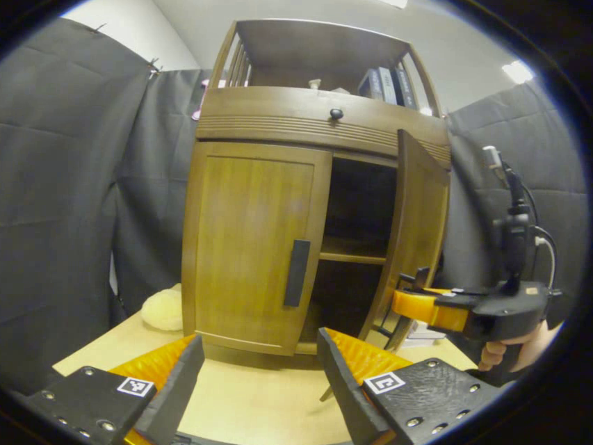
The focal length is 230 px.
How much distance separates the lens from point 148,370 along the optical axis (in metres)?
0.065

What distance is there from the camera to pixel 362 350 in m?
0.104

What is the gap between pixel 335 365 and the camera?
0.094m

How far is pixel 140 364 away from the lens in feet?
0.222

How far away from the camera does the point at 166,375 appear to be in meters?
0.066

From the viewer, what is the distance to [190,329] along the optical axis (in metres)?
0.316

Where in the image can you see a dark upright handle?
(297, 272)

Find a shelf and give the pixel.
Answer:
(354, 252)

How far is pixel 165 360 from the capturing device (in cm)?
7.8

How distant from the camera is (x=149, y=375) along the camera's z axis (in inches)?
2.42

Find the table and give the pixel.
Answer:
(258, 407)

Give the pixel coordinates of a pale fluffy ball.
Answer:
(161,309)

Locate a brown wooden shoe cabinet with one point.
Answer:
(291, 120)
